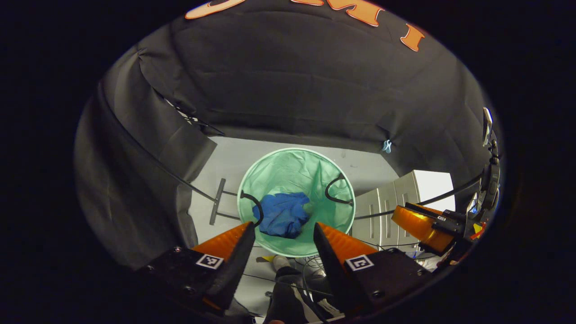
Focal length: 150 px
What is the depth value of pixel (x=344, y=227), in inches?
15.1 in
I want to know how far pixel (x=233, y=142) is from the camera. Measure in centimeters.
97.5 cm
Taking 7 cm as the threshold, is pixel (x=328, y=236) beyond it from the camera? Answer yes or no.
yes
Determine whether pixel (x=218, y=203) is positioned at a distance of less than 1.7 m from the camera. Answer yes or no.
yes
